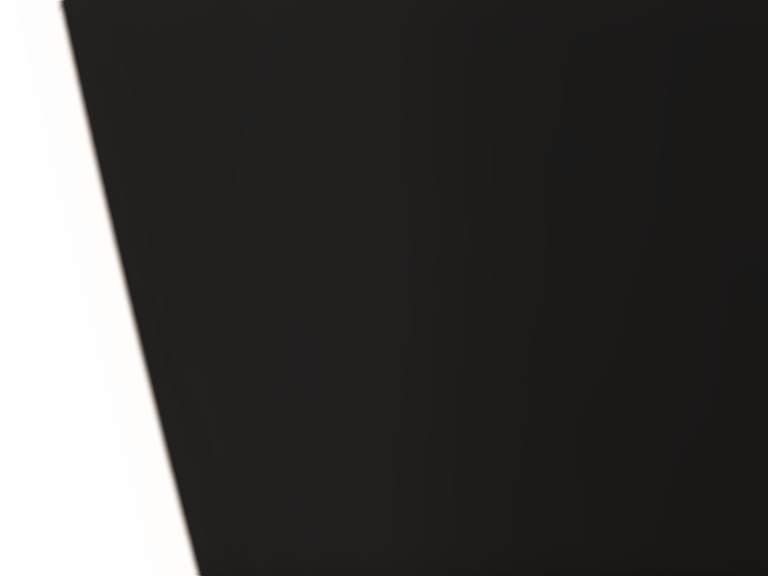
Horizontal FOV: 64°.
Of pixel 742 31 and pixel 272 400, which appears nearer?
pixel 742 31

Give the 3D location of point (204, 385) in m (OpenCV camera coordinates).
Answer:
(-0.216, 0.117, 0.742)

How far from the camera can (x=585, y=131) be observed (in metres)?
0.13

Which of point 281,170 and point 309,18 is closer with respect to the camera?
point 309,18

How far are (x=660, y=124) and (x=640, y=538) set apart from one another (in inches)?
3.68

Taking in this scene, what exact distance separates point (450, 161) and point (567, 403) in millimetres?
75

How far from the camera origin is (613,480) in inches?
5.79

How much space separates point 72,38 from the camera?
1461 mm

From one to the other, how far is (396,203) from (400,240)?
0.01 meters

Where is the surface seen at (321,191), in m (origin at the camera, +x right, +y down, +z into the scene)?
(-0.028, -0.043, 0.272)

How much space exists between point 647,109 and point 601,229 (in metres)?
0.03

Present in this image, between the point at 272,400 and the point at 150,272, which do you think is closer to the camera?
the point at 272,400

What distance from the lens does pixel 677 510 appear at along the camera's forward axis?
0.432 ft

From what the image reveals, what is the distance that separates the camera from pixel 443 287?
0.20 meters

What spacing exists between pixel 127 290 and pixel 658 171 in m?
1.75

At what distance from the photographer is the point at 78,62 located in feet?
4.78

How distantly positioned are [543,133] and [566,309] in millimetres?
42

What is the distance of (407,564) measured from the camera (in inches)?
10.95

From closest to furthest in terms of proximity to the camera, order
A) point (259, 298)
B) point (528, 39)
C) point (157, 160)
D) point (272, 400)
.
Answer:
point (528, 39) < point (259, 298) < point (272, 400) < point (157, 160)

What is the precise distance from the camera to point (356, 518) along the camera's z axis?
329 mm

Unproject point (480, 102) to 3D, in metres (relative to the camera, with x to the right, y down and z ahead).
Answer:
(0.025, -0.048, 0.161)

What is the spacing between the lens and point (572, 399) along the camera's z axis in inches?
6.06

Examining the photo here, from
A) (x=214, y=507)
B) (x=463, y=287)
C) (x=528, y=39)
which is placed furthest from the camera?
(x=214, y=507)
